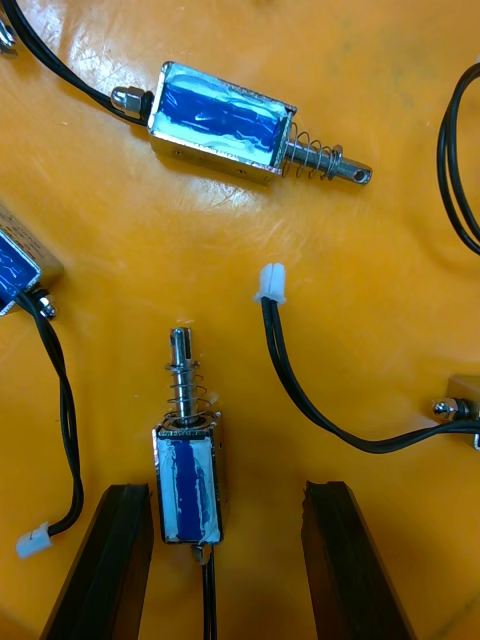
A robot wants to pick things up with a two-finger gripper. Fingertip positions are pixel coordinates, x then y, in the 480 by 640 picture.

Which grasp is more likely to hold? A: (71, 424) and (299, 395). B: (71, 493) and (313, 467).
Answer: B

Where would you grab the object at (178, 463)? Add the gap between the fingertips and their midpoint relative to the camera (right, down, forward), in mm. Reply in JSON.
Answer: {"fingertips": [[115, 465], [268, 445]], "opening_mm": 41, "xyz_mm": [-10, 39, 104]}

